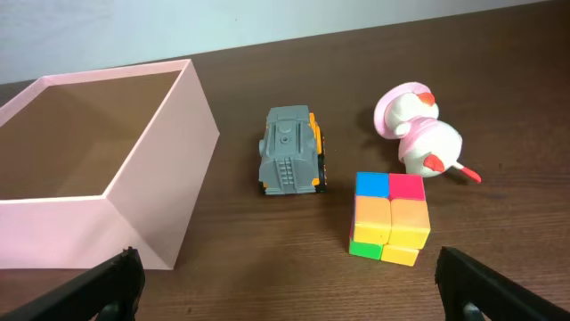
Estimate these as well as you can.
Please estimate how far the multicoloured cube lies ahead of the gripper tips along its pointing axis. 9.2 cm
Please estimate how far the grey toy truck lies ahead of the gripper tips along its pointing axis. 14.5 cm
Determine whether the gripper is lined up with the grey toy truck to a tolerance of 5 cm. Yes
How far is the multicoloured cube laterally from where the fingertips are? Right by 7.4 cm
